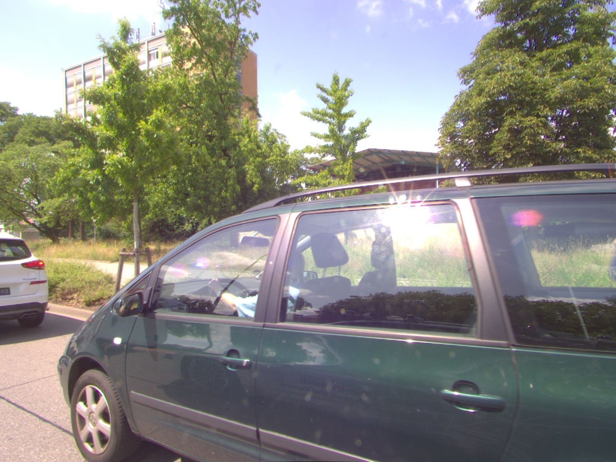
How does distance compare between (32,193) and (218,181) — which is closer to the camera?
(218,181)

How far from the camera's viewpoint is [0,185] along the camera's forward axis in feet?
88.4

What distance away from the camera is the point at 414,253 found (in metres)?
1.50

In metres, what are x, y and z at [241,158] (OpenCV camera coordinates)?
(-3.94, -4.10, 22.44)

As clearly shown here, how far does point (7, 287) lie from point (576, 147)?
1567 cm

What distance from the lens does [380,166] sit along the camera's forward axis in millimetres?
51550

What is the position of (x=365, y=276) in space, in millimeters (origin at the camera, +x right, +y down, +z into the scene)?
(352, 266, 2285)

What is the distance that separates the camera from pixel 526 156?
12.6 m

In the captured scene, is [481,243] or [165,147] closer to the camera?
[481,243]

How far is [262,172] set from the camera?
22.9m

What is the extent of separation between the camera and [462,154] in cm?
1397

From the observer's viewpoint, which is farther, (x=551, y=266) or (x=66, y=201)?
(x=66, y=201)

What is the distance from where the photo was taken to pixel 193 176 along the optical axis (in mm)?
19686

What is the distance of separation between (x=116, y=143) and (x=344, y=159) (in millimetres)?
10988

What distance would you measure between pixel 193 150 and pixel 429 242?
851 centimetres

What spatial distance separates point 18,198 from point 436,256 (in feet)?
127

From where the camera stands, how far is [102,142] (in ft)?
24.5

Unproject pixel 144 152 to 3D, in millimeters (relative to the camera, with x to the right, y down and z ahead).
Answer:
(-3327, -1537, 7765)

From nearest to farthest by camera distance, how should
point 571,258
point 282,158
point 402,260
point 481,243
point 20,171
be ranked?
point 571,258 → point 481,243 → point 402,260 → point 282,158 → point 20,171

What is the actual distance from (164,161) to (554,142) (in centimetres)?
1189

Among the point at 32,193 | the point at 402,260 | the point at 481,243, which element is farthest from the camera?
the point at 32,193

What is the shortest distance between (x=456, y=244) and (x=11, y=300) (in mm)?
6899

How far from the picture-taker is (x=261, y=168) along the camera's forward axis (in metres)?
19.9
